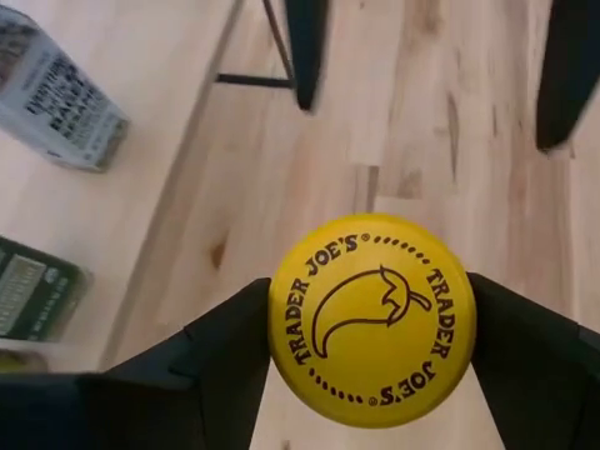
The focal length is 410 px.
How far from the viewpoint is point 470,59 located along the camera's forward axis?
0.421m

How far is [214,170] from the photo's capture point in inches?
16.71

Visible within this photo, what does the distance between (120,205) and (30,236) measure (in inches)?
2.24

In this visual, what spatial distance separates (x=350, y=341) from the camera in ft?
0.291

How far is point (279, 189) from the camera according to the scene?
0.402 meters

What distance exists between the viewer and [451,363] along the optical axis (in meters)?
0.085

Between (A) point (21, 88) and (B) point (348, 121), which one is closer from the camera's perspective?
(A) point (21, 88)

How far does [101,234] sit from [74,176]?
0.048 m

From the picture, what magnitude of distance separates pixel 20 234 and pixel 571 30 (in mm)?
288

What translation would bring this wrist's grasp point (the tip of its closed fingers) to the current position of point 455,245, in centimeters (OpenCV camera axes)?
(12.0, -0.2, 24.2)

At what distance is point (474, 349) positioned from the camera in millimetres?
90

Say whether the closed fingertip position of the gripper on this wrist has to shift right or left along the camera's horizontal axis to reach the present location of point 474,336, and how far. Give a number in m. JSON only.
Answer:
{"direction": "right", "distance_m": 0.020}

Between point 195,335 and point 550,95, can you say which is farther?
point 550,95

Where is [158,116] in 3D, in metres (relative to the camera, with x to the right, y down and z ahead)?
(-0.090, -0.069, 0.267)

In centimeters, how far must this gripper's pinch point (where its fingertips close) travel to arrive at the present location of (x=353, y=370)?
2.5

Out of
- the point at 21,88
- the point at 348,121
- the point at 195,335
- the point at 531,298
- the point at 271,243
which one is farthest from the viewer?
the point at 348,121

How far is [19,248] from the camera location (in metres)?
0.188

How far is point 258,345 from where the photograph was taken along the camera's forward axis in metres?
0.089

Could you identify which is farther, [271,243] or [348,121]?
[348,121]

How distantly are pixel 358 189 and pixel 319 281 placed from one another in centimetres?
30.3

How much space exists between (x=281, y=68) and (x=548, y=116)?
39.7cm

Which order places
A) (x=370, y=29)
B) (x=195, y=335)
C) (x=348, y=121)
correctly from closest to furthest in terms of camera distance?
(x=195, y=335)
(x=348, y=121)
(x=370, y=29)

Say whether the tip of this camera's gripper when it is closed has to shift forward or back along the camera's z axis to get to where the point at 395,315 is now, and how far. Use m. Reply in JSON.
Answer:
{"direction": "back", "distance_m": 0.020}

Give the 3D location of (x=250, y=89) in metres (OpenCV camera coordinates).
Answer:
(-0.054, -0.151, 0.456)

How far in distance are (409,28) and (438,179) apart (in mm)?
194

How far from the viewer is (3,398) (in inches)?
1.43

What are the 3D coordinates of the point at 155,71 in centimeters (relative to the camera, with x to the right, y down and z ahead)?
(-9.7, -10.4, 28.2)
